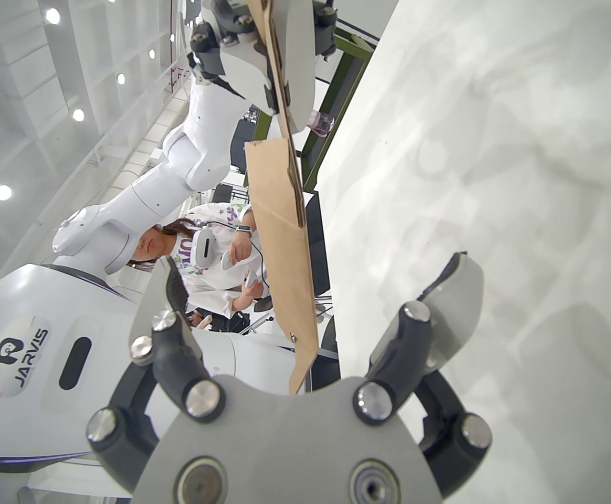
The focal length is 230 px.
Is the camera closer to the white table near [478, 142] than to point [377, 260]? (yes/no)

yes

Quick one: depth of point [148, 90]?

That's 4.824 m.

Point [420, 177] — depth?

About 0.270 m from the camera.

Which one is more distant from the lens: point [434, 257] or point [408, 101]?

I'd go with point [408, 101].

How far apart, point to point, are point [434, 257] and point [420, 177]?

~0.100 m

For this image, determine the depth of point [327, 137].

It's roughly 1.068 m from the lens.

Checking: how far is point [148, 90] from the white table near [478, 142]?

Around 6.677 m.

Point [155, 112] is less than 7.3 m from camera, true? (yes/no)

yes

